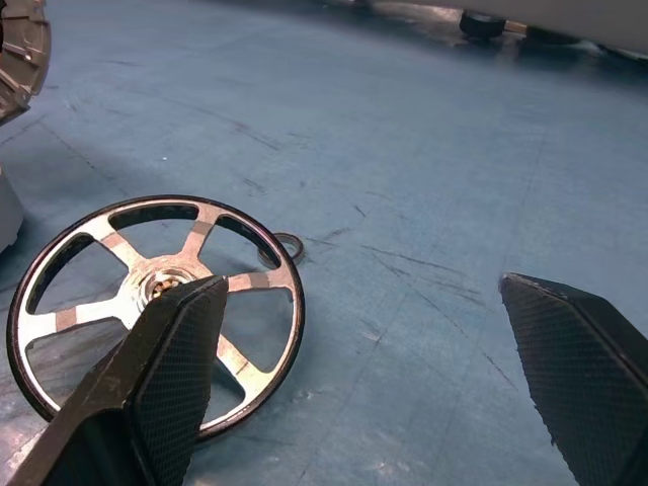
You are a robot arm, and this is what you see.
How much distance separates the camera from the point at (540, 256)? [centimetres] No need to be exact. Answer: 19 cm
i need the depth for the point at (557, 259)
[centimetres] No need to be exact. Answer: 19 cm
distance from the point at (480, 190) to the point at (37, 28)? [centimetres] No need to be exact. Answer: 23 cm
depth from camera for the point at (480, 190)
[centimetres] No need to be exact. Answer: 23 cm
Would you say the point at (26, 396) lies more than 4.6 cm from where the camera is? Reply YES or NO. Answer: YES
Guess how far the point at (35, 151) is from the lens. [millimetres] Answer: 232 mm
